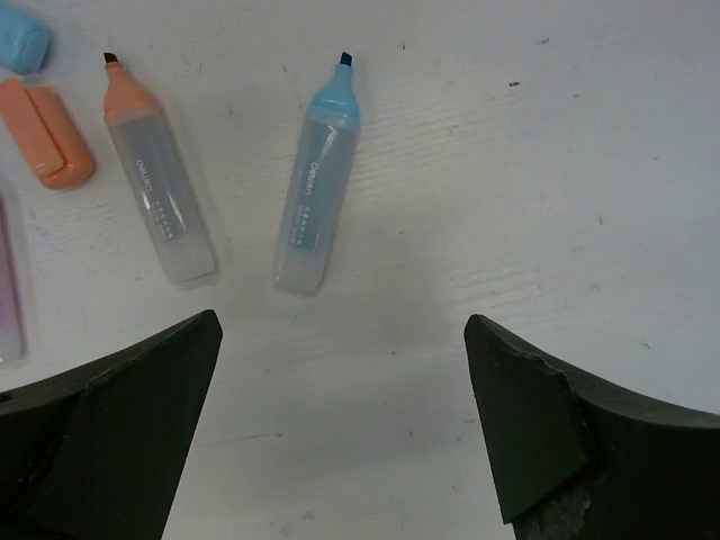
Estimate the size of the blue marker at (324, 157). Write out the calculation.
True size ≈ 10.6 cm
Edge pixels: (293, 289), (349, 54)
Size in the image = √((349 - 293)² + (289 - 54)²) = 242 px
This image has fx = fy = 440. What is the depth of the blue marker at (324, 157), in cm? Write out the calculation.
Distance = focal length × true size / size in the image = 440 × 10.6 / 242 = 19.3 cm
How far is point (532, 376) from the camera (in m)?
0.094
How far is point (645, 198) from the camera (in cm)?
20.1
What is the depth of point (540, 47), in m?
0.192
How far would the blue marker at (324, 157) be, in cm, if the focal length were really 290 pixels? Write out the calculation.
Distance = focal length × true size / size in the image = 290 × 10.6 / 242 = 12.7 cm
